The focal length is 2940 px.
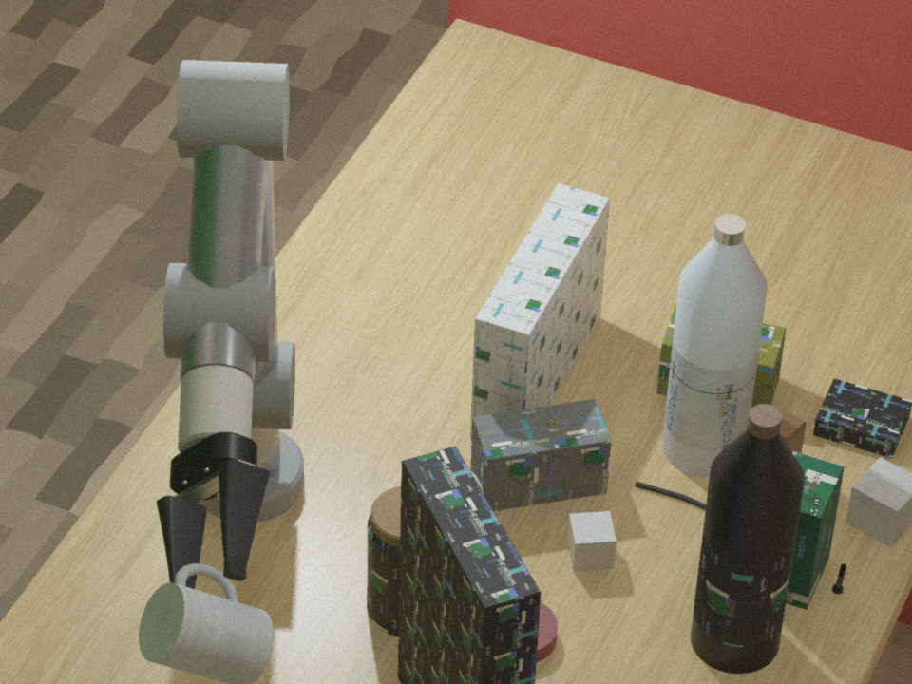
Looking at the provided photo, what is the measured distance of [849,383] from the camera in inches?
123.20

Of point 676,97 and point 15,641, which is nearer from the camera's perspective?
point 15,641

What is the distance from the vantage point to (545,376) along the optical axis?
3.07 metres

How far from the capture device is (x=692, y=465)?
10.009ft

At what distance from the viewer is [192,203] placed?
2.67 meters

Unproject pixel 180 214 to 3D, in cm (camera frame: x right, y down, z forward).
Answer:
(-42.7, -19.8, 454.5)

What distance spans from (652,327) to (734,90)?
42.0cm

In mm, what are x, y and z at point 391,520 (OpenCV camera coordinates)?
(-61, 170, 2806)

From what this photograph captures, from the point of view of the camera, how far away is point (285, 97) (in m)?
2.65

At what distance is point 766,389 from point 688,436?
12.2 cm

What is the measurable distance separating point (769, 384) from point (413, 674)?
549mm

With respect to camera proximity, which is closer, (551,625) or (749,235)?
(551,625)

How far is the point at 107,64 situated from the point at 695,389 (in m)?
2.07

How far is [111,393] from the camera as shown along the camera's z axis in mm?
4253

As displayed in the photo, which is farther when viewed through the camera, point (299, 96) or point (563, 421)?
point (299, 96)

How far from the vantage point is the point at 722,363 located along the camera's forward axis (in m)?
2.95

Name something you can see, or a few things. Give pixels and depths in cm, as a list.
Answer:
- box [460, 582]: 256.6 cm

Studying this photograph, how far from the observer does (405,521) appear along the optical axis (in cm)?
268.3
